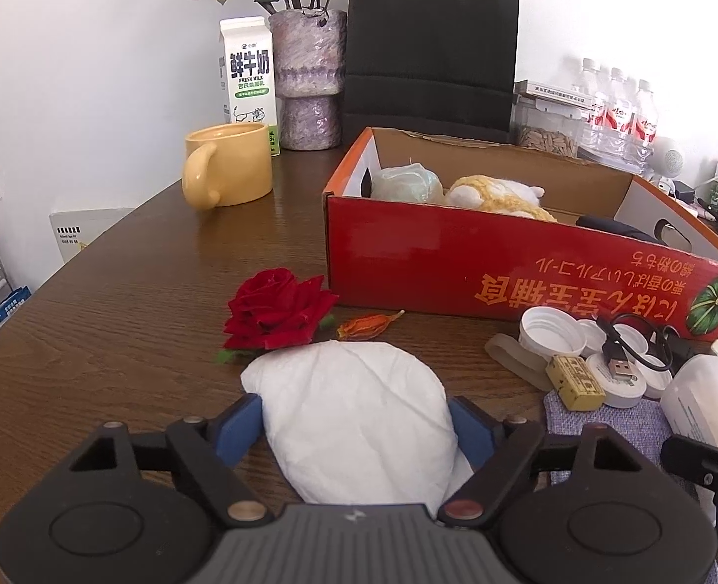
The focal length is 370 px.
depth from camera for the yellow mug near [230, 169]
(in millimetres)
Roughly 344 millimetres.
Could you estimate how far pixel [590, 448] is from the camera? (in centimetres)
Roughly 7.4 centimetres.
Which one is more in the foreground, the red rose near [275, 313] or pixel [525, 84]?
The red rose near [275, 313].
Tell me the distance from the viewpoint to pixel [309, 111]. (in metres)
Roughly 0.534 metres.
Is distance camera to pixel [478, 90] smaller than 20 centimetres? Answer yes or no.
No.
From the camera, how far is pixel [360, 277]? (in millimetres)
Roughly 210 millimetres.
